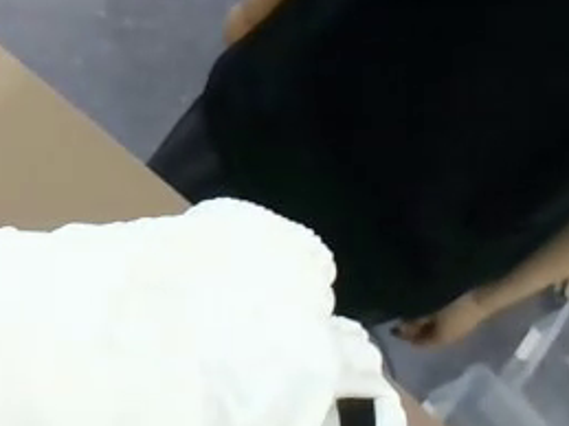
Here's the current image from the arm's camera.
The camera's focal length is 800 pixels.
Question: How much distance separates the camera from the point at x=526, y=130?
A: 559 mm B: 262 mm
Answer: A: 559 mm

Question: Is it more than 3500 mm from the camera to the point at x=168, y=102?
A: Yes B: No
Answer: B: No

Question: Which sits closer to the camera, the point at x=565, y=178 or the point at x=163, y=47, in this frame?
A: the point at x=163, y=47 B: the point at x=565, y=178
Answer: B: the point at x=565, y=178

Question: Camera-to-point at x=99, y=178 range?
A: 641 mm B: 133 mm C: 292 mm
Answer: A: 641 mm

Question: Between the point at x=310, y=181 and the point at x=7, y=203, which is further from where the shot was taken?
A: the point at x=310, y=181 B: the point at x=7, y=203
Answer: A: the point at x=310, y=181

